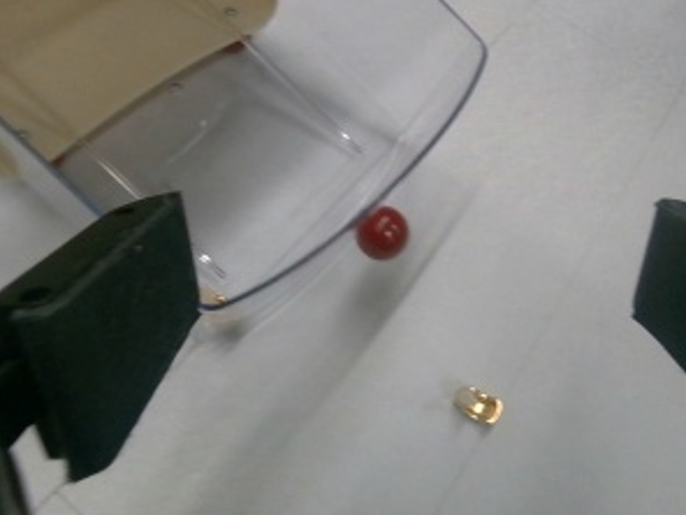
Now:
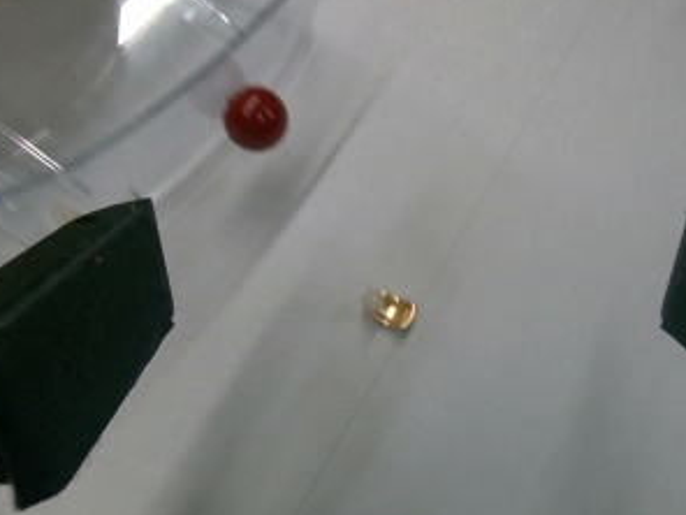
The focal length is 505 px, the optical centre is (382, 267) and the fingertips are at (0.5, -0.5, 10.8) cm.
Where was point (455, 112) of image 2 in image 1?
[532, 228]
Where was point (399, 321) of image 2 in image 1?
[486, 416]
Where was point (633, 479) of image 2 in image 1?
out of view
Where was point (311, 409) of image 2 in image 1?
[406, 491]
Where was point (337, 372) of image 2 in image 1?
[429, 458]
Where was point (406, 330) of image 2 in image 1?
[492, 425]
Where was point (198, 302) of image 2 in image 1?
[311, 385]
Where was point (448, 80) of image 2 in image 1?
[526, 198]
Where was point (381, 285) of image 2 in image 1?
[469, 382]
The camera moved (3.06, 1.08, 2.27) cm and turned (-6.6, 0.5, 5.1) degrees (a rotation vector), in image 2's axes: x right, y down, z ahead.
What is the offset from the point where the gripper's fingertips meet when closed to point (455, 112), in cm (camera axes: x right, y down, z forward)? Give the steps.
In image 1: (532, 228)
Lens distortion: small
With the camera's turn undone = (532, 228) rotated by (6.6, -0.5, -5.1) degrees = (523, 156)
Shift in x = 523 - 455 = 68 px
Pixels from centre = 523 - 382 = 141 px
Depth = (focal length · move right - pixels from centre · move ahead) / shift = (505 · 3.06 - 141 · 2.27) / 68 = (1545.3 - 320.07) / 68 = 1225.23 / 68 = 18.0 cm
Right of the camera = (x - centre x) · depth / focal length = (455 - 382) · 18.0 / 505 = 2.6 cm
Down from the camera = (y - centre y) · depth / focal length = (112 - 267) · 18.0 / 505 = -5.5 cm
From the fingertips = (right, down, depth) - fingertips = (2.6, -5.5, 18.0) - (0.5, -0.5, 10.8) = (2.1, -5.0, 7.2) cm
If I closed now, would that point be between the fingertips? no
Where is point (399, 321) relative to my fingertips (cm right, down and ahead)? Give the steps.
In image 1: (486, 416)
Lens distortion: small
With the camera's turn undone = (486, 416) rotated by (6.6, -0.5, -5.1) degrees = (489, 345)
Shift in x = 489 - 399 = 90 px
Pixels from centre = 489 - 382 = 107 px
Depth = (focal length · move right - pixels from centre · move ahead) / shift = (505 · 3.06 - 107 · 2.27) / 90 = (1545.3 - 242.89) / 90 = 1302.41 / 90 = 14.5 cm
Right of the camera = (x - centre x) · depth / focal length = (399 - 382) · 14.5 / 505 = 0.5 cm
Down from the camera = (y - centre y) · depth / focal length = (321 - 267) · 14.5 / 505 = 1.6 cm
From the fingertips = (right, down, depth) - fingertips = (0.5, 1.6, 14.5) - (0.5, -0.5, 10.8) = (0.0, 2.1, 3.7) cm
If I closed now, would that point be between the fingertips? no
